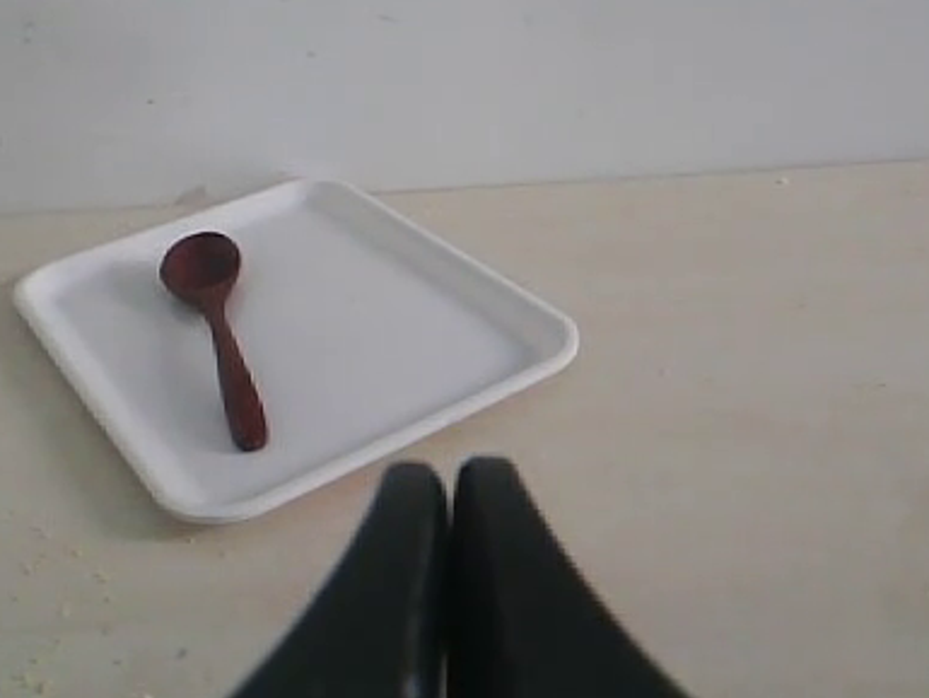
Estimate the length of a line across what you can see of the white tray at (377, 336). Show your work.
Real span ≈ 19.5 cm
Edge pixels: (96, 416), (455, 249)
Span in the image = √((455 - 96)² + (416 - 249)²) = 396 px
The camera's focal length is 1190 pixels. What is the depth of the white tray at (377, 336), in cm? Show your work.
Depth = focal length × real span / span in the image = 1190 × 19.5 / 396 = 58.6 cm
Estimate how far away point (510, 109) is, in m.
0.677
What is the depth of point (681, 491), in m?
0.441
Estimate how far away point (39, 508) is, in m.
0.464
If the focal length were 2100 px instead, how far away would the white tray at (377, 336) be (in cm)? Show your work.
Depth = focal length × real span / span in the image = 2100 × 19.5 / 396 = 103.4 cm
